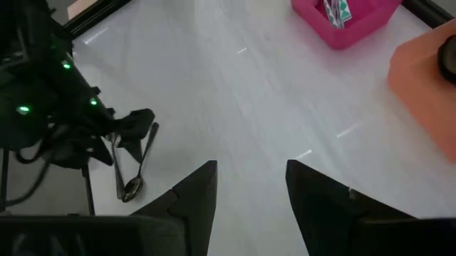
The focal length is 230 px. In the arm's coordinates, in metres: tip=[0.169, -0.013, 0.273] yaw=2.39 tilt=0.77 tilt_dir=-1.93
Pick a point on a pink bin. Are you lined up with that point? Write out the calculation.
Pink bin: pixel (372, 11)
Where the gripper would land if it went straight down: (298, 198)
Offset right in the image ≈ 0.144 m
Offset up in the image ≈ 0.275 m
Image right, in the arm's axes = (cos(yaw), sin(yaw)) = (cos(2.39), sin(2.39)) = (-0.731, 0.683)
Image up, in the arm's axes = (-sin(yaw), cos(yaw)) = (-0.683, -0.731)
Move = offset right × image right + offset up × image up = 0.144 × (-0.731, 0.683) + 0.275 × (-0.683, -0.731) = (-0.293, -0.103) m
Target = tip + move = (0.169, -0.013) + (-0.293, -0.103) = (-0.124, -0.116) m
Distance to move = √((-0.293)² + (-0.103)²) = 0.311 m
Lined up (within 0.02 m)? 0.311 ≥ 0.02, so no
